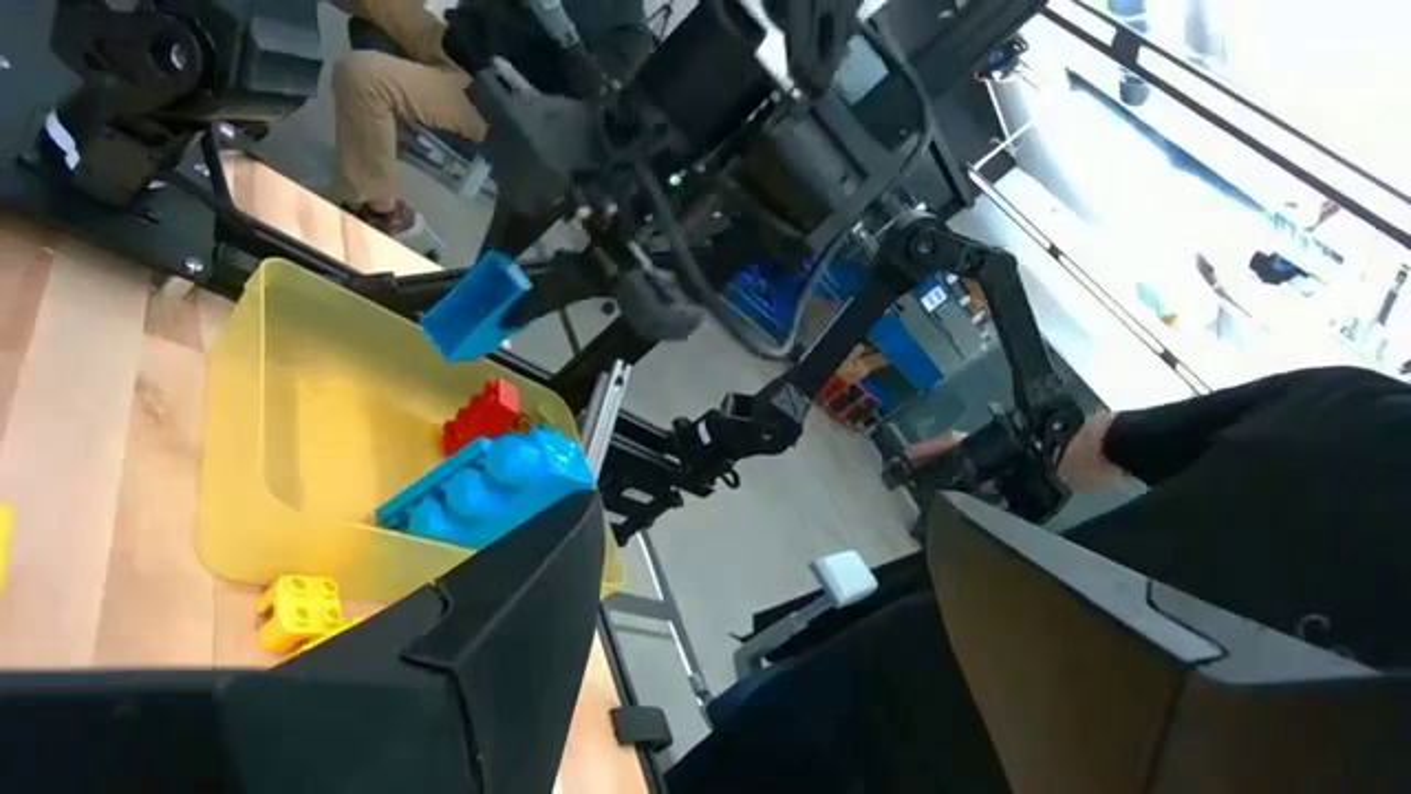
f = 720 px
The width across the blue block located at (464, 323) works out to 3.9 centimetres.
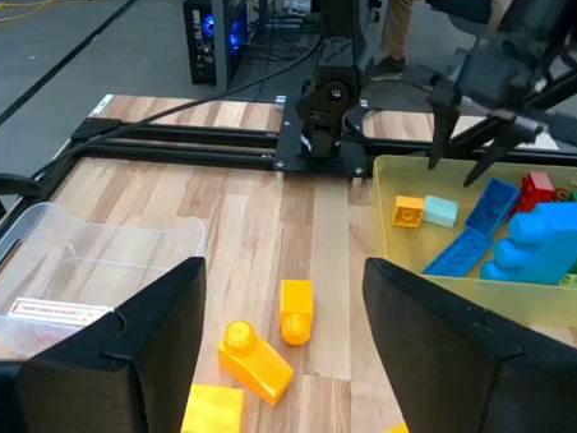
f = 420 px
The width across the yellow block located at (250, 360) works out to 4.2 centimetres.
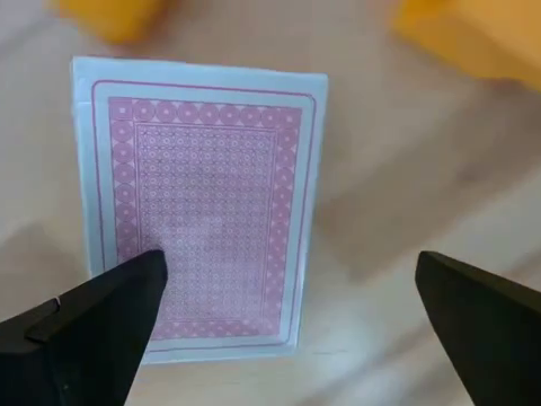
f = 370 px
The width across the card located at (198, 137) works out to 7.1 centimetres.
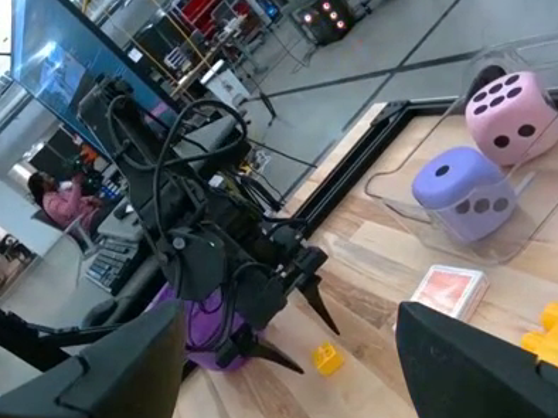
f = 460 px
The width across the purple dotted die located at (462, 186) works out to 10.4 centimetres.
